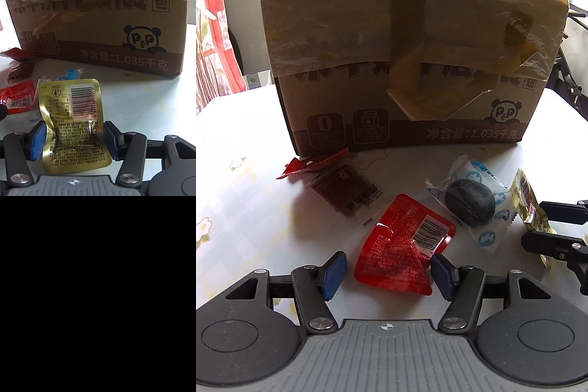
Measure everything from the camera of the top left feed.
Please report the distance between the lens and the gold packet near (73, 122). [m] Close to 0.143 m.
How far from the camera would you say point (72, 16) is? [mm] Depth: 220 mm.
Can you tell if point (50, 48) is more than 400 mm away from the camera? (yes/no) No
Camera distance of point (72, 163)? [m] 0.129 m.
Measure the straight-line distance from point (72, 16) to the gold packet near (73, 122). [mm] Roughly 146 mm.
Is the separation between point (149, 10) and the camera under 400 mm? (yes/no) Yes
